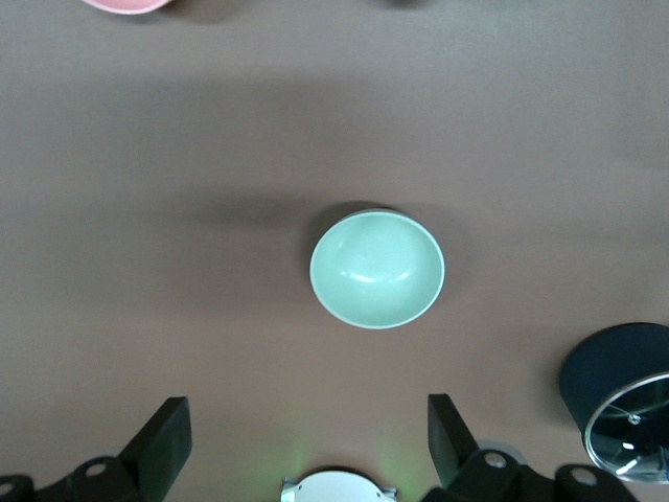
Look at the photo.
Compute the depth of the spot at pixel (x=419, y=398) in camera coordinates. In centimetres, please. -> 55.4
The spot at pixel (x=168, y=412) and the spot at pixel (x=18, y=23): which is further from the camera? -> spot at pixel (x=18, y=23)
What's the distance to the spot at pixel (x=76, y=435) from the camera position (centimetres)? -> 65.1
the spot at pixel (x=582, y=450) vs the spot at pixel (x=598, y=408), which is further away -> spot at pixel (x=582, y=450)
Guess how far the spot at pixel (x=393, y=446) is from the lens. In centimetres, please. -> 60.1
How far is the spot at pixel (x=168, y=412) away from the spot at pixel (x=419, y=398) (centimetres)? -> 47.7
